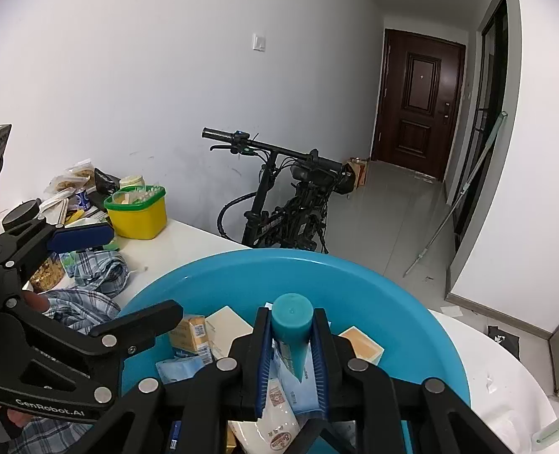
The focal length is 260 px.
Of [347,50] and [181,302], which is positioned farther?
[347,50]

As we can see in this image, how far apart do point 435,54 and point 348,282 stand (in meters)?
3.933

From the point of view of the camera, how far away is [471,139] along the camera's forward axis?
6.899ft

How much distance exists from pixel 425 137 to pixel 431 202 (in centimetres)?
118.9

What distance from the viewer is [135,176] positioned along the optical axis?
0.617 m

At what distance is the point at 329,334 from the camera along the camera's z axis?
0.294 ft

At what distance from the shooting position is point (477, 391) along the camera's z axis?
0.217m

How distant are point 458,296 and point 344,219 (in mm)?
1173

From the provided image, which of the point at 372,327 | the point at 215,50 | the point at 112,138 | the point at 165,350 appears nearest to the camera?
the point at 165,350

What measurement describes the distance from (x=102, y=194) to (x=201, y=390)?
27.91 inches

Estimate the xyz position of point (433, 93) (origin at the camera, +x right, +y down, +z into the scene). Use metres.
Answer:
(2.132, -1.941, 2.792)

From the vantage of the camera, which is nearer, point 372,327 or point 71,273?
point 372,327

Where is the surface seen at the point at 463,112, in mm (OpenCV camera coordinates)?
(2284, -1510, 2397)

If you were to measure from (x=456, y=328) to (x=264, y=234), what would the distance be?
848 mm

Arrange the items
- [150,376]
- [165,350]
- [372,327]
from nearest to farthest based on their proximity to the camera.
[150,376] < [165,350] < [372,327]

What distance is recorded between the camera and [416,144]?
10.736 ft

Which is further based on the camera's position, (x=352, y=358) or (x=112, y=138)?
(x=112, y=138)

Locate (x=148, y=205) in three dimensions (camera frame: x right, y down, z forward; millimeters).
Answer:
(-262, -47, 469)

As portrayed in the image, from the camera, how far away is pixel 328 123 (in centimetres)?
206.6

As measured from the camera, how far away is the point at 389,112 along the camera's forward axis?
330.6 cm

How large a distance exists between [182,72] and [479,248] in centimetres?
162.7

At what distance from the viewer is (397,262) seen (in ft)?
5.499

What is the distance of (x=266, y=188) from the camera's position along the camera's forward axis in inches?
35.35
